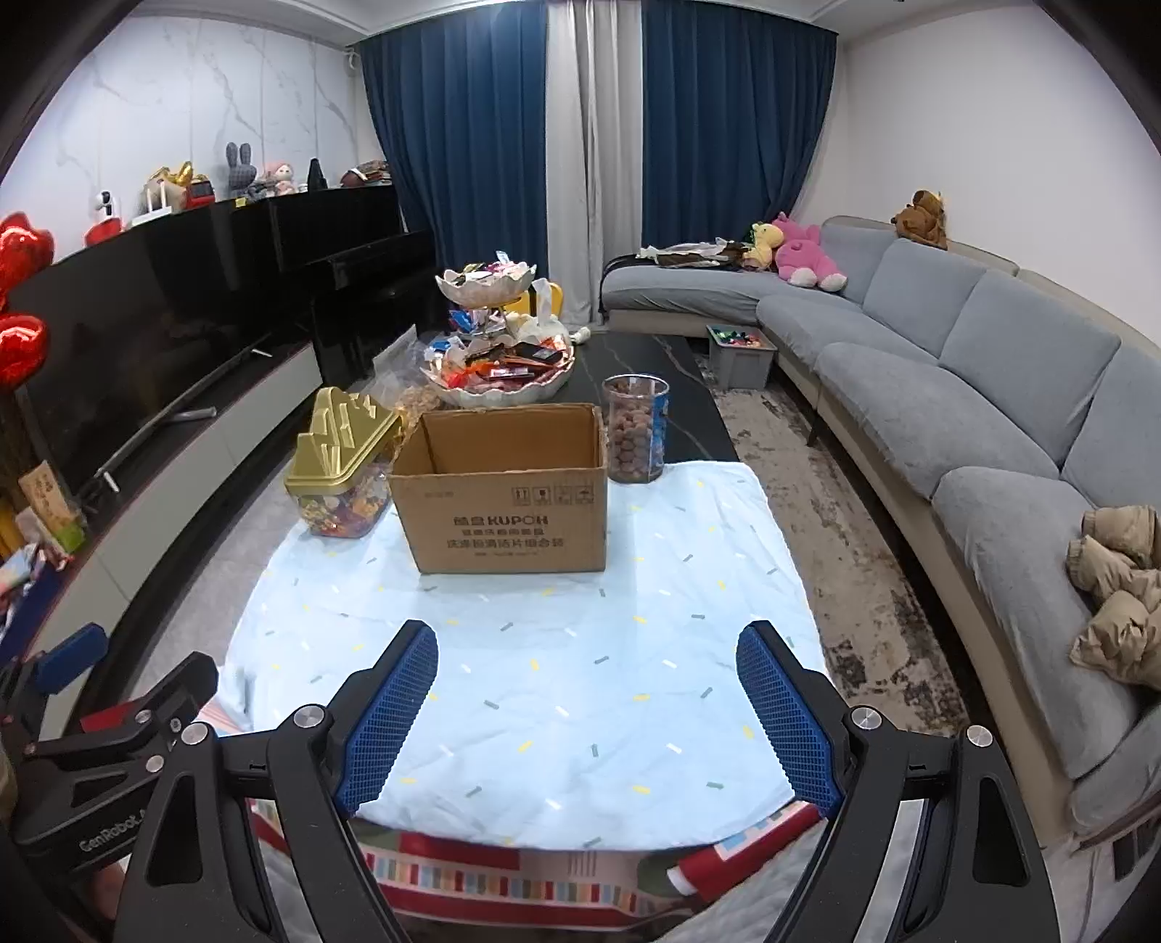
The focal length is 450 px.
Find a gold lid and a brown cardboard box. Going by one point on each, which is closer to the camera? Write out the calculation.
Gold lid: at (348, 423), depth ~ 56.9 cm
Brown cardboard box: at (490, 489), depth ~ 44.8 cm
Comparison: 44.8 < 56.9
Closer to the camera: brown cardboard box
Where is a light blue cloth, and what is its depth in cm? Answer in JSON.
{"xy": [586, 711], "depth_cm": 38.8}
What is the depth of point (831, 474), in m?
1.359
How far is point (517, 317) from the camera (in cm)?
110.8
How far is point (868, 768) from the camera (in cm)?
6.0
